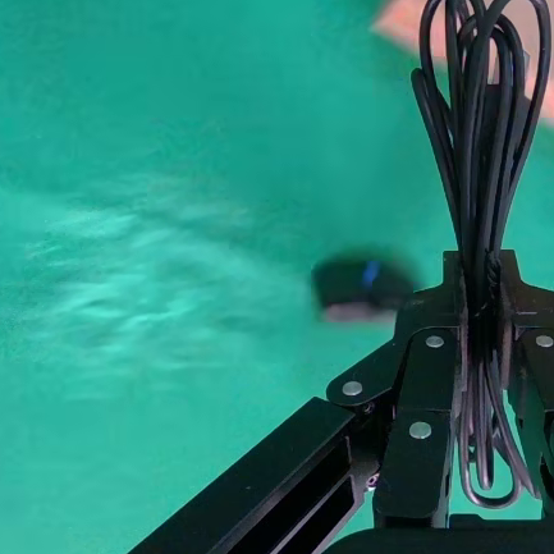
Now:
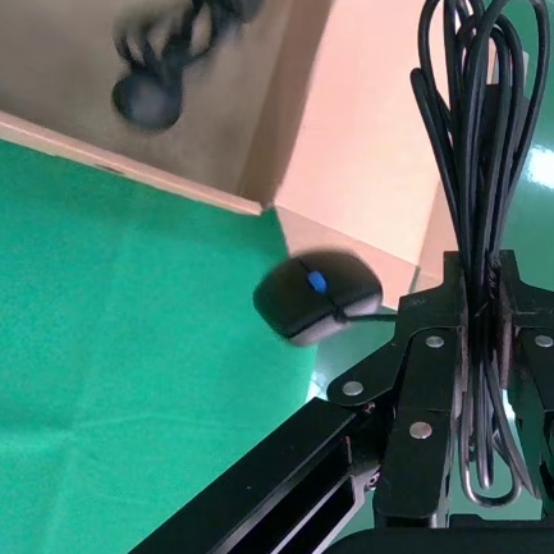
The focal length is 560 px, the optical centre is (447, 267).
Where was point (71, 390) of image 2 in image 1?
[422, 277]
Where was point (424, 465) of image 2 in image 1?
on the gripper
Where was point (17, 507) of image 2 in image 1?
hidden
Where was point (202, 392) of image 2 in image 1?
hidden
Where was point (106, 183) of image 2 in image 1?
hidden
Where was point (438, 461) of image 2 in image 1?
on the gripper
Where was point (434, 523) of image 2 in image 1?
on the gripper
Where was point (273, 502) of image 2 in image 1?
on the gripper
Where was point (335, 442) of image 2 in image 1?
on the gripper
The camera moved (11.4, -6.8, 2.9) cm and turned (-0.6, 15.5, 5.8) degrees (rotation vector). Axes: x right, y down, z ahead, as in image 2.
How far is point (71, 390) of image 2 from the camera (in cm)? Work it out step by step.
Same point in image 1: (422, 277)
Lens distortion: small
Corrected for the turn = (422, 277) rotated by (0.6, -15.5, -5.8) degrees = (266, 282)
Parallax in x = 266 - 71 = 195 px
Pixels from centre = 266 - 447 = -181 px
Depth = (focal length · move right - pixels from centre · move ahead) / parallax = (560 · 11.4 - (-181) · 2.9) / 195 = (6384 - (-524.9)) / 195 = 6908.9 / 195 = 35.4 cm
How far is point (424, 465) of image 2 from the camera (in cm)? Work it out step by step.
Same point in image 1: it moves with the camera, so can't triangulate
Depth ≈ 8.1 cm
